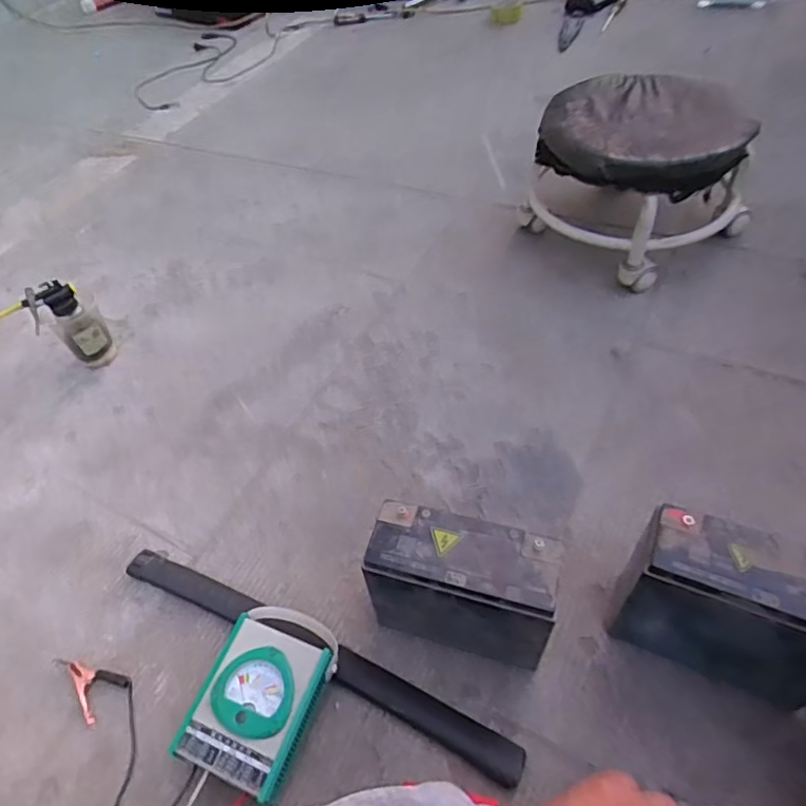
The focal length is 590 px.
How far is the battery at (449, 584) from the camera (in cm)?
58.8
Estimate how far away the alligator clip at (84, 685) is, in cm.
66.3
